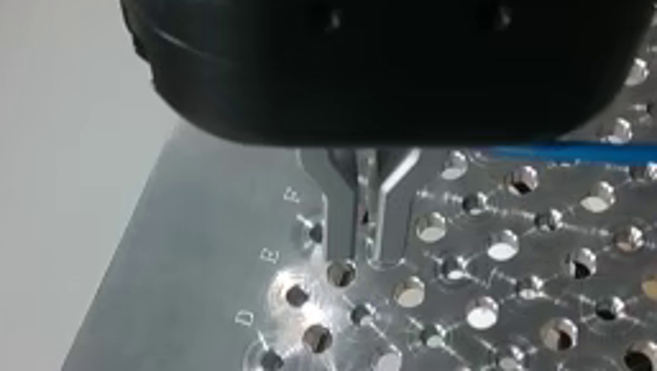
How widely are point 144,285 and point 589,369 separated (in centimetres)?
12.8

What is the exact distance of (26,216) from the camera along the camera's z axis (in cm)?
110.1

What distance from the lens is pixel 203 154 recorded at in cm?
24.8

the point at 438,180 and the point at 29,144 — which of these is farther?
the point at 29,144

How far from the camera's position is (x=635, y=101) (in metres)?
0.224

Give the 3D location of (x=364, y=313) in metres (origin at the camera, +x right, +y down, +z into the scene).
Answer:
(0.010, 0.036, 0.215)

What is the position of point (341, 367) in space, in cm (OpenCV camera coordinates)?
(0.3, 5.0, 21.0)

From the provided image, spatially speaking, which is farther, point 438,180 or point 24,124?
point 24,124

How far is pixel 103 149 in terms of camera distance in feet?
3.659

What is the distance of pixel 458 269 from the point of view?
0.215 metres

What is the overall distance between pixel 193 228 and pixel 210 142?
30mm

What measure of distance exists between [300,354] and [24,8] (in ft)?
3.937

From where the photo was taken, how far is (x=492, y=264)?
0.213m

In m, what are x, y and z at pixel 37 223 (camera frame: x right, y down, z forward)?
(-0.414, 0.055, 1.092)

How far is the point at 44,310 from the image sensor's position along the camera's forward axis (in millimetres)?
1036

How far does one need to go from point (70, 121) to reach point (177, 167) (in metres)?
0.965

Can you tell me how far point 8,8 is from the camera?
126.9 centimetres

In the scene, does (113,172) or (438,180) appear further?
(113,172)

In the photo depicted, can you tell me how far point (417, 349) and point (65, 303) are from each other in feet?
3.009

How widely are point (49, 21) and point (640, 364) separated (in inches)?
47.31

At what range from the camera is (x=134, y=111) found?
1131mm
